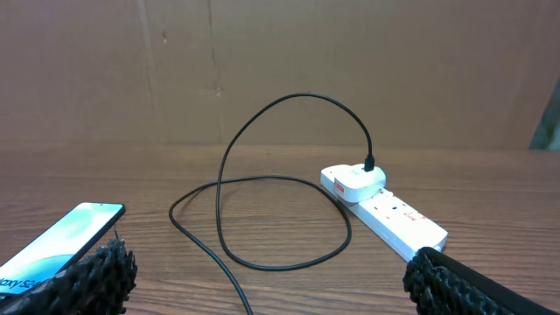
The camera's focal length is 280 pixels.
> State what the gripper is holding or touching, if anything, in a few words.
Nothing at all
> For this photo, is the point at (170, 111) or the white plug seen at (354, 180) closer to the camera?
The white plug seen at (354, 180)
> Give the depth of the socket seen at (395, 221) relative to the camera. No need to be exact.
14 in
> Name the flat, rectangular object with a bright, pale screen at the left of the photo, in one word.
Phone
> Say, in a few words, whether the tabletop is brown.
Yes, it is brown.
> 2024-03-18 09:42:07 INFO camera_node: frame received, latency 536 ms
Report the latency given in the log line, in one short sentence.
The latency was 536 ms.
